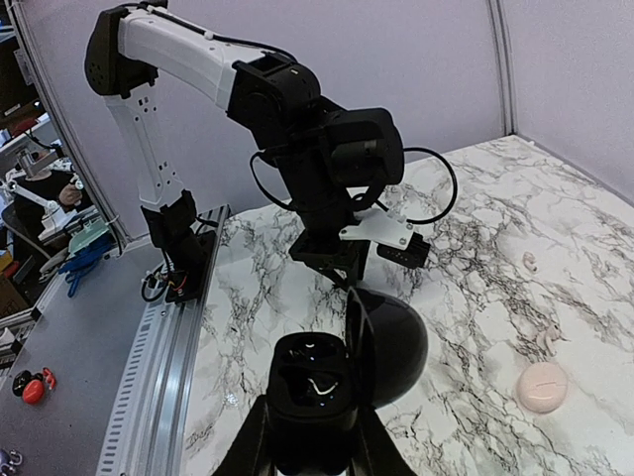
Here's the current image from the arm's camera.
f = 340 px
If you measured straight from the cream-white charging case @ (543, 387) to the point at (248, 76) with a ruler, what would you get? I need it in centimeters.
38.0 centimeters
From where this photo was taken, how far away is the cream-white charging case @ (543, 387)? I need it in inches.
9.0 inches
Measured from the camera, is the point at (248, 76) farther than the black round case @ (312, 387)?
yes
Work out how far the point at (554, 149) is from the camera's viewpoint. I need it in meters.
0.597 meters
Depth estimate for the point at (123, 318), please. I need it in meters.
0.538 meters
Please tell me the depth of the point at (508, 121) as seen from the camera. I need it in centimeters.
72.4 centimeters
